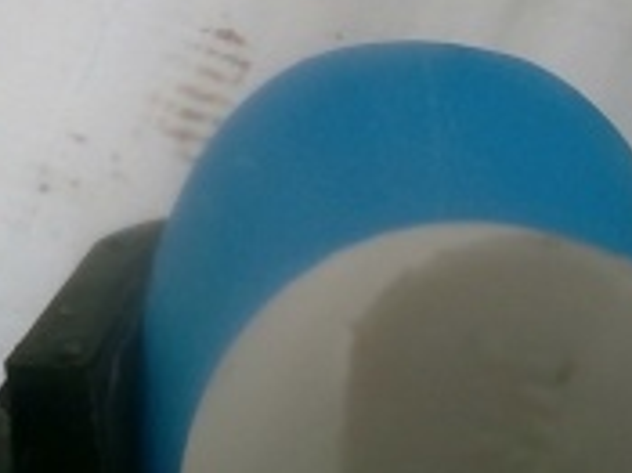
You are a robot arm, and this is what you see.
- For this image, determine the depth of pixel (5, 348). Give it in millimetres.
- 409 millimetres, roughly.
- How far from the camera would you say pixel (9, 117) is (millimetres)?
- I'd estimate 411 millimetres.
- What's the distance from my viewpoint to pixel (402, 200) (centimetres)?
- 6.7 centimetres.
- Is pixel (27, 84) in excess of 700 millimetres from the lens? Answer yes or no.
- No
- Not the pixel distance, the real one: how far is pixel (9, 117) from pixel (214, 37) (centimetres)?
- About 11.7 centimetres apart.
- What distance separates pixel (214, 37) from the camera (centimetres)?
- I'd say 40.5 centimetres.
